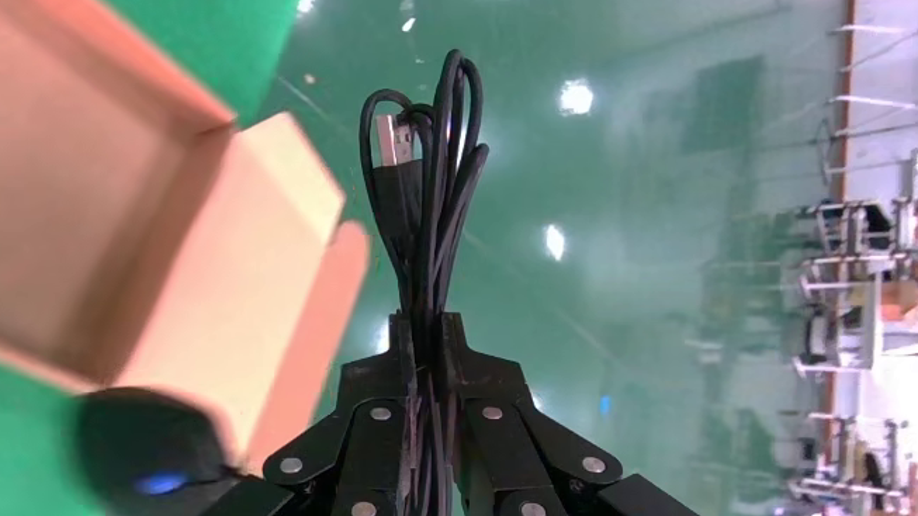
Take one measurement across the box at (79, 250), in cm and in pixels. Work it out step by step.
Real span ~ 25.3 cm
Edge pixels: (31, 375), (157, 53)
Span in the image = sqrt((157 - 31)**2 + (375 - 53)**2) = 346 px
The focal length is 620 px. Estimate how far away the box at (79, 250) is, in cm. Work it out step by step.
Depth = focal length * real span / span in the image = 620 * 25.3 / 346 = 45.3 cm
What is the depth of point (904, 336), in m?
4.26
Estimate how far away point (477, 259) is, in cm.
176.5
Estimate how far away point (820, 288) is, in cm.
490.9
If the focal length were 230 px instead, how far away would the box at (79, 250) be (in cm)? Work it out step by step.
Depth = focal length * real span / span in the image = 230 * 25.3 / 346 = 16.8 cm
